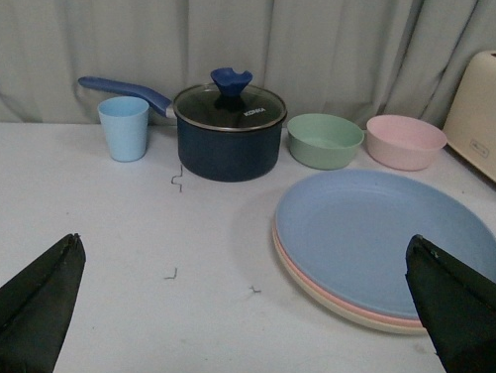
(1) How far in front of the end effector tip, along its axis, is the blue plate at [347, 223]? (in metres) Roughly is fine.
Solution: Projected onto the approach axis, the distance from the fingertips to the blue plate at [347, 223] comes to 0.30 metres.
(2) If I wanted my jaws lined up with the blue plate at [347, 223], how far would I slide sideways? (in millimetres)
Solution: The sideways correction needed to align the end effector with the blue plate at [347, 223] is 171 millimetres right.
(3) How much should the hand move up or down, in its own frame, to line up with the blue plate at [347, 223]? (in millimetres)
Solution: The up/down offset of the blue plate at [347, 223] from the tool axis, in the gripper frame, is 246 millimetres down.
